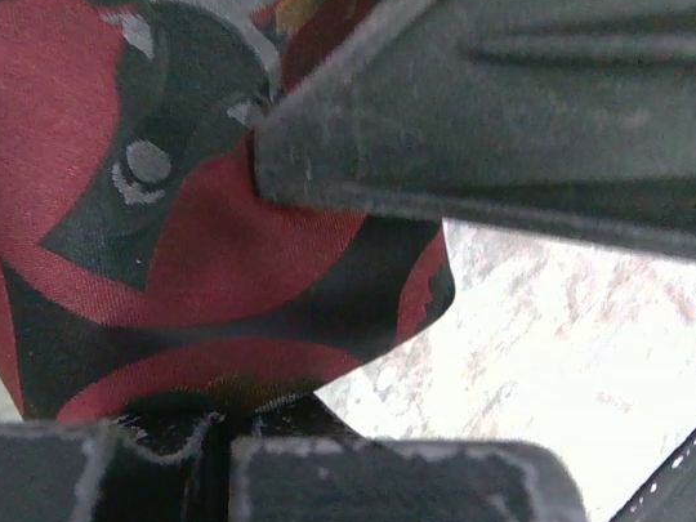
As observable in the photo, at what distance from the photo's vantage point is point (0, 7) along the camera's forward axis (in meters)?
0.069

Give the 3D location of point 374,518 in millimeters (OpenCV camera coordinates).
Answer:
(1, 14, 31)

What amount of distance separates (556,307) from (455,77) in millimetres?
170

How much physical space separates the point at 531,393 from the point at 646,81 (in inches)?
6.84

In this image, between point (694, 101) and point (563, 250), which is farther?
point (563, 250)

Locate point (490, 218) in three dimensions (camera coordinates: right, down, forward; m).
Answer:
(0.019, -0.006, 0.079)

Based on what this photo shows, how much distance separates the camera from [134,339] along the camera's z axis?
0.079m

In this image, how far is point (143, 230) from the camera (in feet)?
0.254

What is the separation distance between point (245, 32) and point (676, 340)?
0.268m

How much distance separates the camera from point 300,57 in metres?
0.086

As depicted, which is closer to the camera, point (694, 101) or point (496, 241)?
point (694, 101)

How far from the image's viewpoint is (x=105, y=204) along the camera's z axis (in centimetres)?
7.5

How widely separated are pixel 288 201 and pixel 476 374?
0.142 m

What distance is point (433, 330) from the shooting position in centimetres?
19.2

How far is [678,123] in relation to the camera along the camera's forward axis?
0.071 metres

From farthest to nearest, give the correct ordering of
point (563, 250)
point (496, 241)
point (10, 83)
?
point (563, 250), point (496, 241), point (10, 83)

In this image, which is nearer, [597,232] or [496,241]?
[597,232]

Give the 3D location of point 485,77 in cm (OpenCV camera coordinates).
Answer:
(1.7, -2.4, 7.4)

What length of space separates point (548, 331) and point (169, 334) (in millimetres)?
179

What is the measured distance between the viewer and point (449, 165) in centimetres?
7.9

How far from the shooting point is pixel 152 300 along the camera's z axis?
79 millimetres

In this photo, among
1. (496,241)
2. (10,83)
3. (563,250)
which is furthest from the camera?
(563,250)
